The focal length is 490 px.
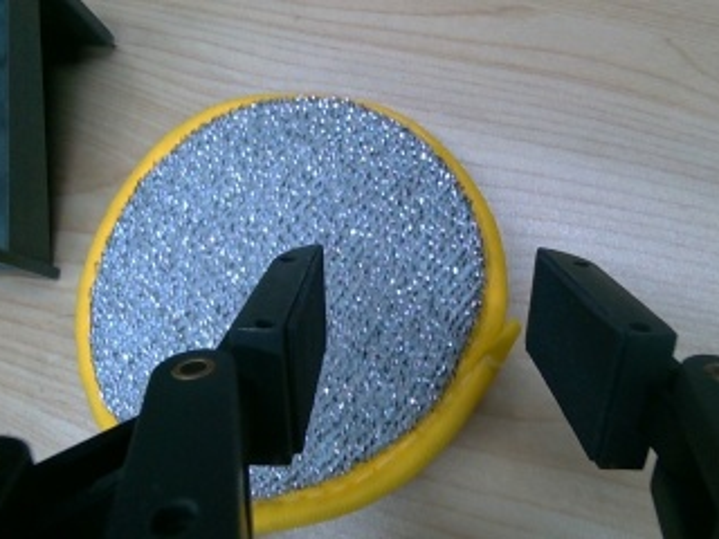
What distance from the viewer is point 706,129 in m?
0.141

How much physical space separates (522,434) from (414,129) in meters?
0.091

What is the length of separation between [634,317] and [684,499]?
0.084 feet

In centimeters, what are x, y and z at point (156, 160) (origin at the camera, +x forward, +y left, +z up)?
(14.7, 6.0, 3.2)

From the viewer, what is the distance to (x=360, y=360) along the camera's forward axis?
0.124 m

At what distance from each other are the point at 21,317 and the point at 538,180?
6.85 inches

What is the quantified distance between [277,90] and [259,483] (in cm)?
12.7

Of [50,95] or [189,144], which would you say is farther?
[50,95]

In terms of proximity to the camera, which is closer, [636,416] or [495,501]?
[636,416]

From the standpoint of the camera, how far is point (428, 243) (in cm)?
12.8

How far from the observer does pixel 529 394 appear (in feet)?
0.433

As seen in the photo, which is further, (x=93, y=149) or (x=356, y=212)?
(x=93, y=149)

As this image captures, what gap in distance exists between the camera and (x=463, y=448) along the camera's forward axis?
0.132 metres

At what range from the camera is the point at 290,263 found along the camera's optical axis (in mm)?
95

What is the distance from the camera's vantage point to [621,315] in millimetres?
74

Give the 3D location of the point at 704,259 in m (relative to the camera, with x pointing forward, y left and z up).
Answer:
(0.132, -0.098, 0.003)

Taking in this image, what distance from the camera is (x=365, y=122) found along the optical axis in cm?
13.9

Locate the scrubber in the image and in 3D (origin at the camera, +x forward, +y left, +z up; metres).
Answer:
(248, 201), at (0.139, 0.031, 0.019)
